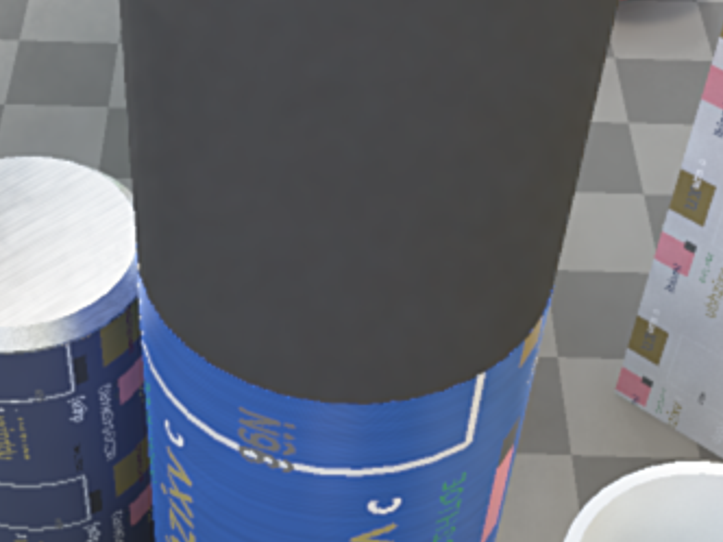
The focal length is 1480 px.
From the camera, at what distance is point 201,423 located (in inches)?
11.94

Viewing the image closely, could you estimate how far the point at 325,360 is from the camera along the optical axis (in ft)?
0.897

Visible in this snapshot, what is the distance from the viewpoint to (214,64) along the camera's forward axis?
233mm

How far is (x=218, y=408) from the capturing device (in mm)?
295

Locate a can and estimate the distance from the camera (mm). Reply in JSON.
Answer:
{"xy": [29, 377], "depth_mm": 341}
